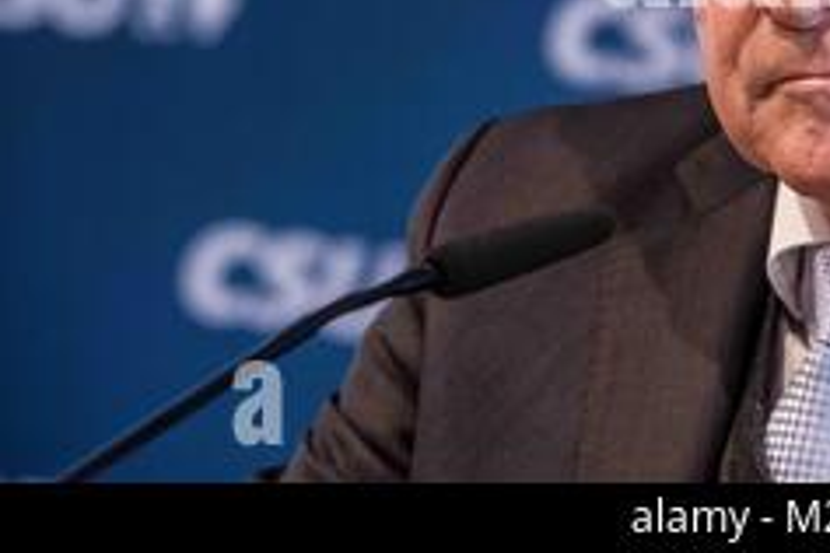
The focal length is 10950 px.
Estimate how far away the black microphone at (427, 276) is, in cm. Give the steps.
Edges: (58, 477), (615, 220)
Real size parallel to the image plane ≈ 21.2 cm
Size in the image = √((615 - 58)² + (477 - 220)²) = 613 px
Depth = focal length × real size / size in the image = 10950 × 21.2 / 613 = 378.7 cm
